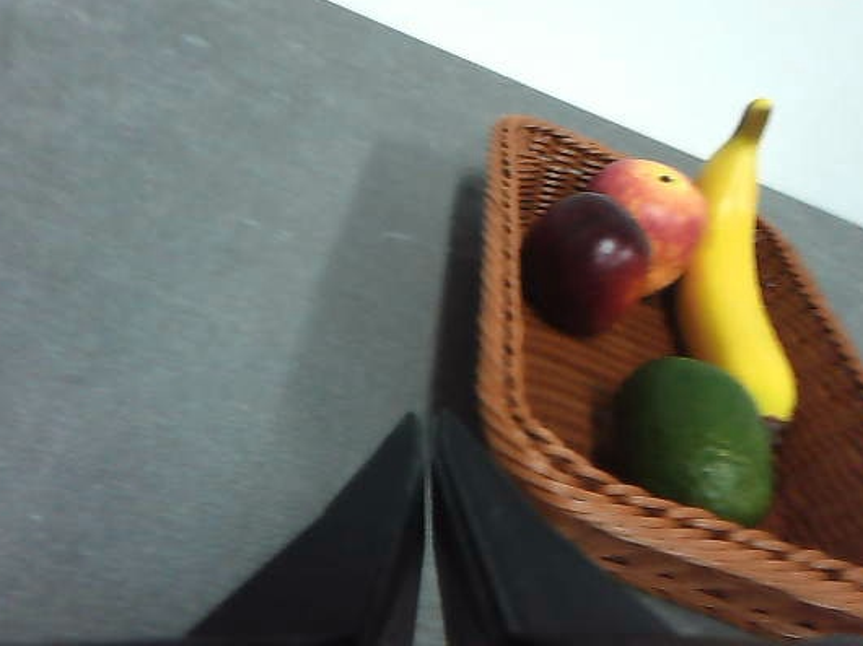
is it lined up with the wicker basket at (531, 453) within 3 centimeters or not
Yes or no?
No.
How much space is there between your fingertips and the dark red-purple fruit in centimeters? Digits only.
23.4
How far does the arm still need to advance before the fingertips are even with the red apple in centimeters? Digits only.
26.4
How much further along its pointing direction must the tool tip go to reach the level of the wicker basket in centimeters? Digits only.
7.9
Is the yellow banana less than 20 centimeters from the gripper's fingertips? Yes or no?
No.
